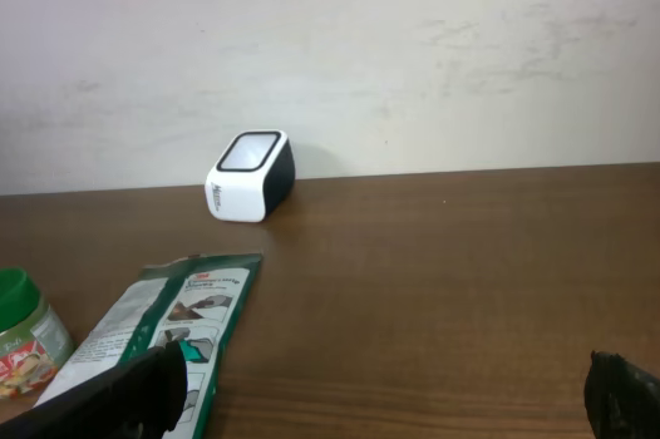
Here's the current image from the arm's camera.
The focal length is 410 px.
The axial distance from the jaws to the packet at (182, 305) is 0.232 m.
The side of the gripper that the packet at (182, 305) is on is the left.
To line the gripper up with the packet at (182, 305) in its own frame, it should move 0.177 m to the left and 0.149 m down.
